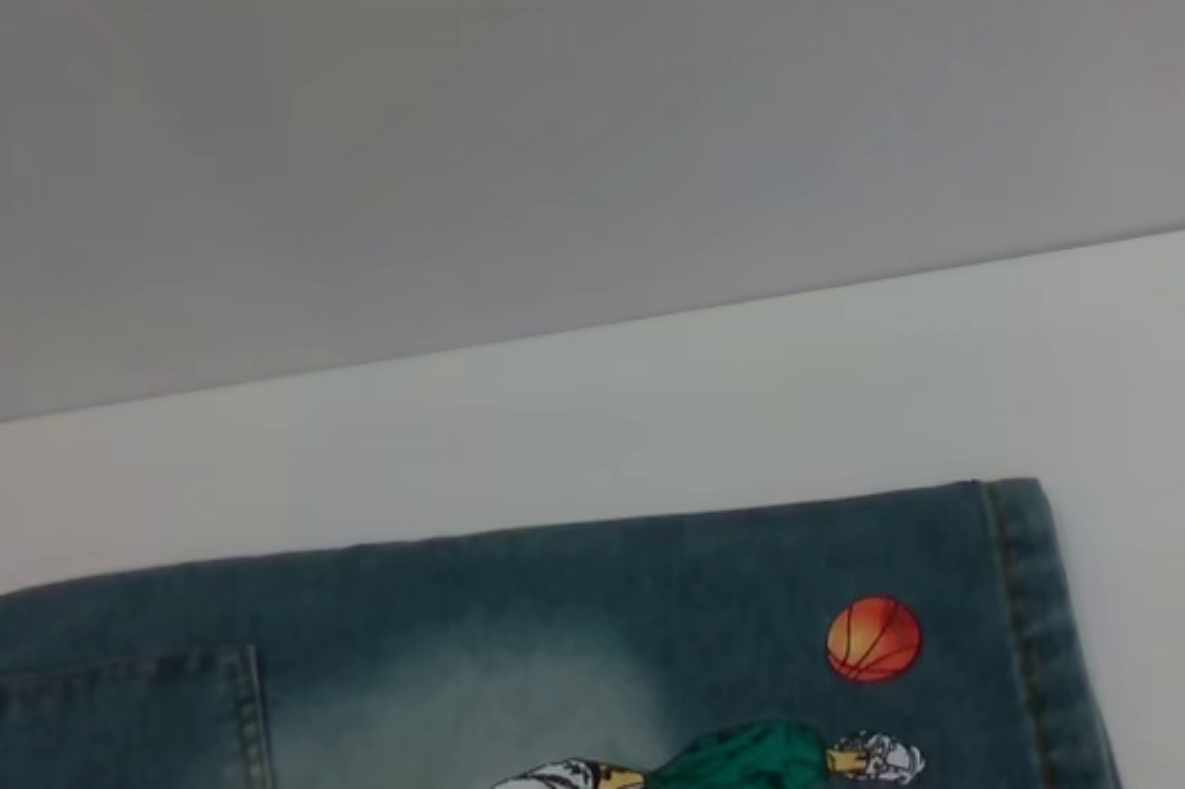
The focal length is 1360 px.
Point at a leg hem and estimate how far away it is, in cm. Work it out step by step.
Location: (1046, 673)
Endpoints: (1024, 697), (1090, 684)
Size in pixels = √((1090 - 1024)² + (697 - 684)²) = 67 px
True size ≈ 1.8 cm
Depth = focal length · true size / size in pixels = 1360 · 1.8 / 67 = 36.5 cm
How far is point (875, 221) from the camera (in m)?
0.49
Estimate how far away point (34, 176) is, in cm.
51.6
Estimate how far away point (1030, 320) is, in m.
0.48
